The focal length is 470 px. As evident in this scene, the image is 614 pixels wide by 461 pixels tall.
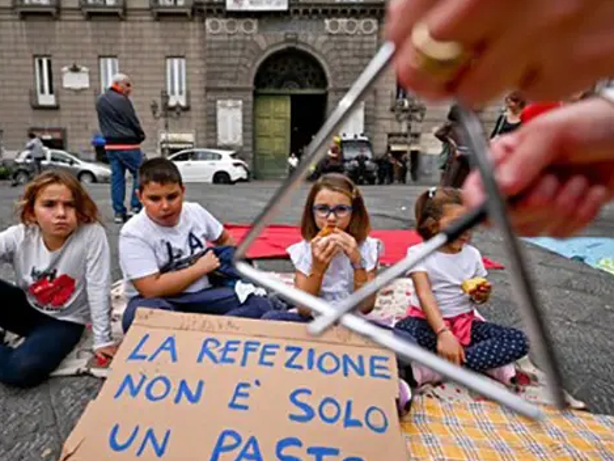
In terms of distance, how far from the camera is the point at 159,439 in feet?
2.68

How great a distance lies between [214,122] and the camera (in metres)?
13.6

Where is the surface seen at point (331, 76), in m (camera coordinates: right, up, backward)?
(0.71, 4.46, -13.51)

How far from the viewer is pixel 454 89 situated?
34 cm

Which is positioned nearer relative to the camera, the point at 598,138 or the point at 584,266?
the point at 598,138

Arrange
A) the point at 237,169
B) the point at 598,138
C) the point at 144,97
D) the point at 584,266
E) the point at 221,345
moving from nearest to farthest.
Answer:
the point at 598,138, the point at 221,345, the point at 584,266, the point at 237,169, the point at 144,97

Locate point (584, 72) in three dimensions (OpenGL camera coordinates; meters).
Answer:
(0.18, 0.10, -0.31)

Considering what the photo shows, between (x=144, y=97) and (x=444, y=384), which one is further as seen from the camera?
(x=144, y=97)

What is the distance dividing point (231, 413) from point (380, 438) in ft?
0.90

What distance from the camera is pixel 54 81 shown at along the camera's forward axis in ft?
44.2

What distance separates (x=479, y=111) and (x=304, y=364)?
74 cm

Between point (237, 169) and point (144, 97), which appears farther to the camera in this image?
point (144, 97)

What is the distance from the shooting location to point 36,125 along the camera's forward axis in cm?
1356

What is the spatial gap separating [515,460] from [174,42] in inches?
574

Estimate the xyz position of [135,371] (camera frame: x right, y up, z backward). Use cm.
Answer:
(-35, -29, -94)

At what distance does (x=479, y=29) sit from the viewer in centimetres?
30

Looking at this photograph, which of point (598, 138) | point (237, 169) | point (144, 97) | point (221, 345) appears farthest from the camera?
point (144, 97)

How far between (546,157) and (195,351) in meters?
0.83

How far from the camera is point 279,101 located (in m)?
14.1

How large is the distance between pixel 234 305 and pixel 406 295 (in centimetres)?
85

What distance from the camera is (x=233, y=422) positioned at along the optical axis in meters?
0.85

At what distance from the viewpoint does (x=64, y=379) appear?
4.47 ft

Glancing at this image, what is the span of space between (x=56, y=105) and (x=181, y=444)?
15088 mm
